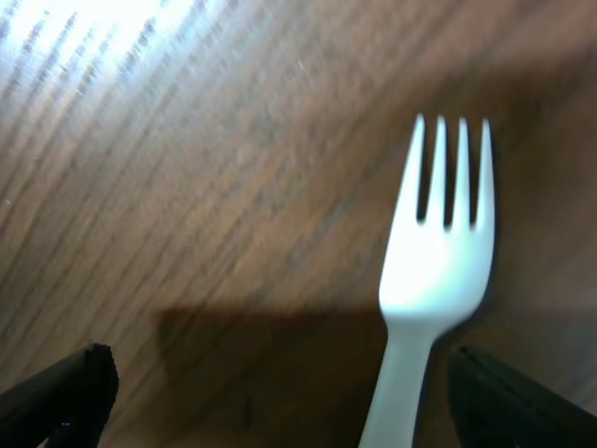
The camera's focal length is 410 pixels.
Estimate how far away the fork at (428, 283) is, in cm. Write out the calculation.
Real size ~ 2.5 cm
Edges: (382, 276), (483, 293)
Size in the image = sqrt((483 - 382)**2 + (293 - 276)**2) = 102 px
Distance = focal length * real size / size in the image = 410 * 2.5 / 102 = 10.0 cm
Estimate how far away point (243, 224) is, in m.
0.105
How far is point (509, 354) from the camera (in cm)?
11.8
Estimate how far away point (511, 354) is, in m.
0.118
